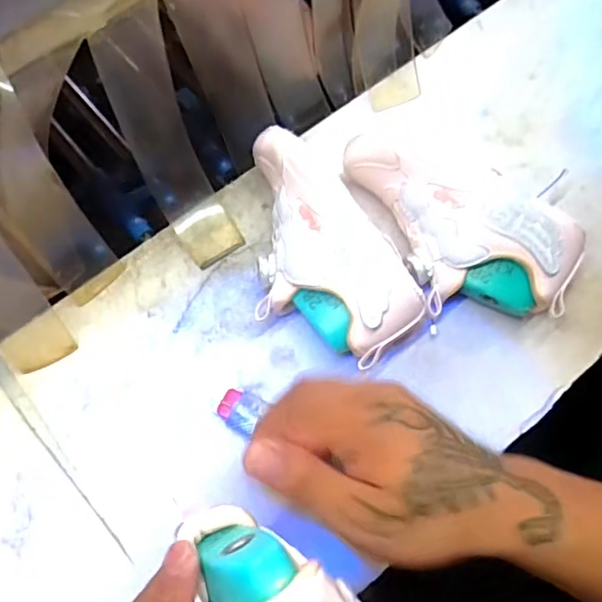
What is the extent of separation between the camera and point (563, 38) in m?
0.553

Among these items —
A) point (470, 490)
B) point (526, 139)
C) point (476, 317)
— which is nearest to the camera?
point (470, 490)

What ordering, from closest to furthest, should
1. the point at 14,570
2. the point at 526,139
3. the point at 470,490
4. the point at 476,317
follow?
the point at 470,490 → the point at 14,570 → the point at 476,317 → the point at 526,139

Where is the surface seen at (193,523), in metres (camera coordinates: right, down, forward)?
(-0.048, 0.098, 0.267)

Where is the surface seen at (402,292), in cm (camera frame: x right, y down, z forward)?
(6.7, -0.6, 39.8)

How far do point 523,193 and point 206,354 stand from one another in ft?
0.832

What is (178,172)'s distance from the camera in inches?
18.38

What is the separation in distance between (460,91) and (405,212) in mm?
163

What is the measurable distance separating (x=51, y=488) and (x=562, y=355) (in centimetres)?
36.9

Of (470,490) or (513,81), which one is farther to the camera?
(513,81)

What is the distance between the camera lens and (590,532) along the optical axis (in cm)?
27.9

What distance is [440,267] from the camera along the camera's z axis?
0.428m

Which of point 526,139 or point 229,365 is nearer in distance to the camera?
point 229,365

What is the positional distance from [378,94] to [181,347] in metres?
0.278

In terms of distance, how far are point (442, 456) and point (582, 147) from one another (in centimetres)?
34.2

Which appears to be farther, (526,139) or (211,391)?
(526,139)

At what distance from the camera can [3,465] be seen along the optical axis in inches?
16.34

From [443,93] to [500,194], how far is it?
0.519 ft

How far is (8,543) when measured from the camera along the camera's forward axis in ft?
1.296

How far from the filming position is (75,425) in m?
0.426

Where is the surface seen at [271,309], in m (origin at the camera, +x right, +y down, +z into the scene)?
(-0.021, 0.006, 0.434)

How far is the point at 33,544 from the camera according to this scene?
0.396 meters

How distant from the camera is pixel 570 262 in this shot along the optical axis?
1.370ft
